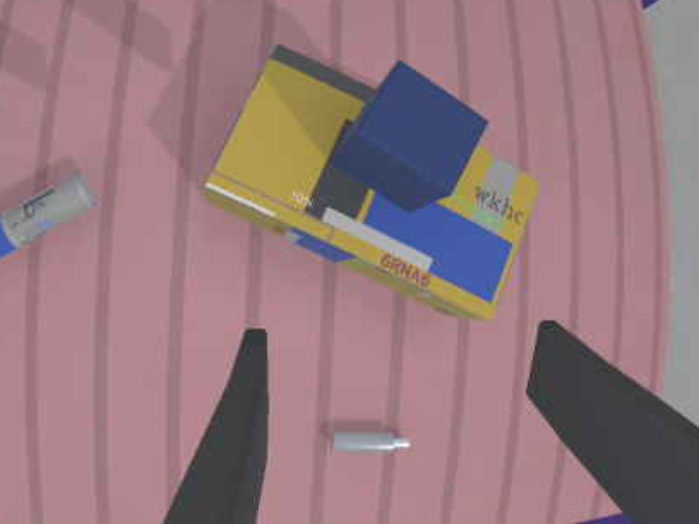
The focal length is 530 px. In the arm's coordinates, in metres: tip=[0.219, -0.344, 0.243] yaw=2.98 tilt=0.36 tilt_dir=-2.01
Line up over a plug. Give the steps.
Plug: pixel (367, 442)
Where the gripper would land: (304, 322)
Error right in the image ≈ 0.033 m
Error up in the image ≈ -0.068 m
Image right, in the arm's axes = (cos(yaw), sin(yaw)) = (cos(2.98), sin(2.98)) = (-0.987, 0.161)
Image up, in the arm's axes = (-sin(yaw), cos(yaw)) = (-0.161, -0.987)
Move = error right × image right + error up × image up = 0.033 × (-0.987, 0.161) + (-0.068) × (-0.161, -0.987) = (-0.022, 0.072) m
Target = tip + move = (0.219, -0.344) + (-0.022, 0.072) = (0.197, -0.272) m
Length of the move = √((-0.022)² + 0.072²) = 0.075 m
Lined up before moving (within 0.02 m)? 0.075 ≥ 0.02, so no
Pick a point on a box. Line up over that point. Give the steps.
Box: pixel (350, 213)
Where the gripper would land: (304, 322)
Error right in the image ≈ 0.014 m
Error up in the image ≈ 0.053 m
Image right, in the arm's axes = (cos(yaw), sin(yaw)) = (cos(2.98), sin(2.98)) = (-0.987, 0.161)
Image up, in the arm's axes = (-sin(yaw), cos(yaw)) = (-0.161, -0.987)
Move = error right × image right + error up × image up = 0.014 × (-0.987, 0.161) + 0.053 × (-0.161, -0.987) = (-0.022, -0.050) m
Target = tip + move = (0.219, -0.344) + (-0.022, -0.050) = (0.197, -0.394) m
Length of the move = √((-0.022)² + (-0.050)²) = 0.055 m
Lined up before moving (within 0.02 m)? 0.055 ≥ 0.02, so no
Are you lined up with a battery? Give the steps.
Battery: pixel (33, 218)
Where the gripper would land: (304, 322)
Error right in the image ≈ -0.144 m
Error up in the image ≈ 0.057 m
Image right, in the arm's axes = (cos(yaw), sin(yaw)) = (cos(2.98), sin(2.98)) = (-0.987, 0.161)
Image up, in the arm's axes = (-sin(yaw), cos(yaw)) = (-0.161, -0.987)
Move = error right × image right + error up × image up = -0.144 × (-0.987, 0.161) + 0.057 × (-0.161, -0.987) = (0.133, -0.079) m
Target = tip + move = (0.219, -0.344) + (0.133, -0.079) = (0.352, -0.423) m
Length of the move = √(0.133² + (-0.079)²) = 0.155 m
Lined up (within 0.02 m)? 0.155 ≥ 0.02, so no
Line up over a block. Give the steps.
Block: pixel (410, 141)
Where the gripper would land: (304, 322)
Error right in the image ≈ 0.026 m
Error up in the image ≈ 0.073 m
Image right, in the arm's axes = (cos(yaw), sin(yaw)) = (cos(2.98), sin(2.98)) = (-0.987, 0.161)
Image up, in the arm's axes = (-sin(yaw), cos(yaw)) = (-0.161, -0.987)
Move = error right × image right + error up × image up = 0.026 × (-0.987, 0.161) + 0.073 × (-0.161, -0.987) = (-0.037, -0.068) m
Target = tip + move = (0.219, -0.344) + (-0.037, -0.068) = (0.182, -0.412) m
Length of the move = √((-0.037)² + (-0.068)²) = 0.077 m
Lined up before moving (within 0.02 m)? 0.077 ≥ 0.02, so no
